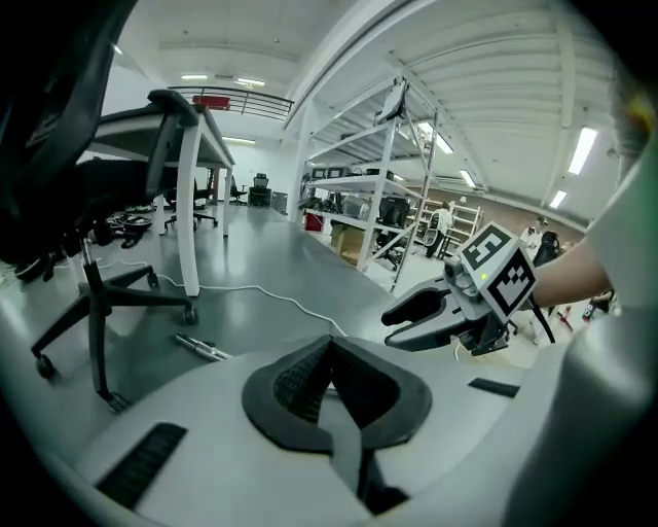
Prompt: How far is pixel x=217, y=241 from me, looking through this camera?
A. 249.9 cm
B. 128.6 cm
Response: B

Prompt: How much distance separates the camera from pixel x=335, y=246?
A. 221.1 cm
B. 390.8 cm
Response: A

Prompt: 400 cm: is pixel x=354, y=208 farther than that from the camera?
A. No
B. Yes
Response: A

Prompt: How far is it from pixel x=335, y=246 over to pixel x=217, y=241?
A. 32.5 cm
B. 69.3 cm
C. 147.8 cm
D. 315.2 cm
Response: C

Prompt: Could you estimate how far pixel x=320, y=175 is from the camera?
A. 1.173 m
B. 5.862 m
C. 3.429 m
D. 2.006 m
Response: D

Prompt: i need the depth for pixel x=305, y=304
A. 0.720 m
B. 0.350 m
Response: A

